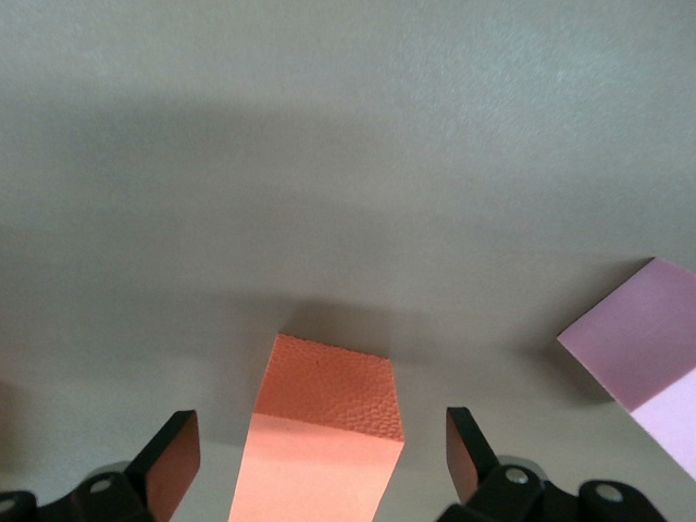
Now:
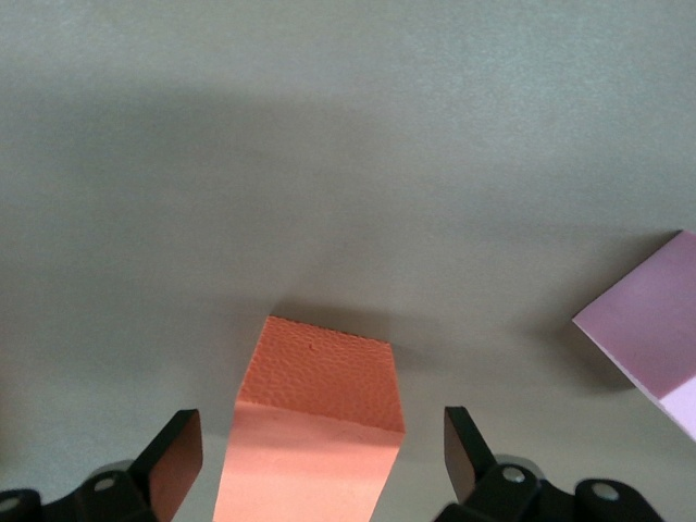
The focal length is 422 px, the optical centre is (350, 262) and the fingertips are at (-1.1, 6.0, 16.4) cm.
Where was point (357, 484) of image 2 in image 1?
[360, 489]
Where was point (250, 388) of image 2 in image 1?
[265, 402]
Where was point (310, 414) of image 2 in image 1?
[319, 426]
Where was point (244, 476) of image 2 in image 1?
[256, 483]
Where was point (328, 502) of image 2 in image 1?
[334, 506]
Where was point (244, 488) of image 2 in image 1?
[256, 494]
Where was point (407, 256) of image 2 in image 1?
[406, 277]
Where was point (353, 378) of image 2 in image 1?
[357, 392]
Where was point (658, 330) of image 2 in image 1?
[632, 348]
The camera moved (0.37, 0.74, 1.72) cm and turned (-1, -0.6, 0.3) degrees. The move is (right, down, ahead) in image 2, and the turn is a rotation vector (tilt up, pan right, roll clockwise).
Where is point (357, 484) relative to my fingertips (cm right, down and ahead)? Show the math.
Match in image 1: (360, 489)
Lens distortion: small
Without the rotation = (360, 489) rotated by (1, 0.6, -0.3) degrees = (365, 480)
Parallax in x = 365 − 357 = 8 px, too small to triangulate
Depth ≈ 15.2 cm
Right of the camera = (x − centre x) × depth / focal length = (357 − 350) × 15.2 / 422 = 0.3 cm
Down from the camera = (y − centre y) × depth / focal length = (484 − 262) × 15.2 / 422 = 8.0 cm
Offset = (right, down, depth) − fingertips = (0.3, 8.0, 15.2) − (-1.1, 6.0, 16.4) = (1.4, 2.0, -1.2) cm
If I closed now, would that point be between the fingertips? no
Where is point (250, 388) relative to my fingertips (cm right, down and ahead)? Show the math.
Match in image 1: (265, 402)
Lens distortion: small
Without the rotation = (265, 402) rotated by (1, 0.6, -0.3) degrees = (271, 394)
Parallax in x = 271 − 250 = 21 px
Pixels from centre = 271 − 350 = -79 px
Depth = (focal length × move right − pixels from centre × move ahead) / parallax = (422 × 0.37 − (-79) × 1.72) / 21 = (156.14 − (-135.88)) / 21 = 292.02 / 21 = 13.9 cm
Right of the camera = (x − centre x) × depth / focal length = (250 − 350) × 13.9 / 422 = -3.3 cm
Down from the camera = (y − centre y) × depth / focal length = (388 − 262) × 13.9 / 422 = 4.2 cm
Offset = (right, down, depth) − fingertips = (-3.3, 4.2, 13.9) − (-1.1, 6.0, 16.4) = (-2.2, -1.8, -2.5) cm
If I closed now, would that point be between the fingertips? no
